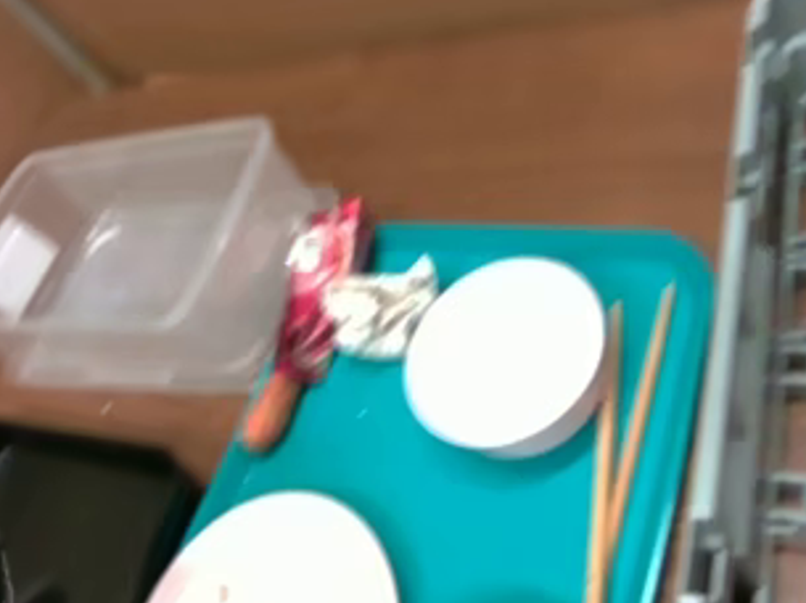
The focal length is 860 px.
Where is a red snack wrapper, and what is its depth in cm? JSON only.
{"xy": [331, 244], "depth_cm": 63.4}
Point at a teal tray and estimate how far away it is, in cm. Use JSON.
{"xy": [479, 519], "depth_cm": 48.6}
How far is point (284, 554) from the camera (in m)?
0.522
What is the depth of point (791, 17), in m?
0.500
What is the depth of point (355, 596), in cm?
47.9
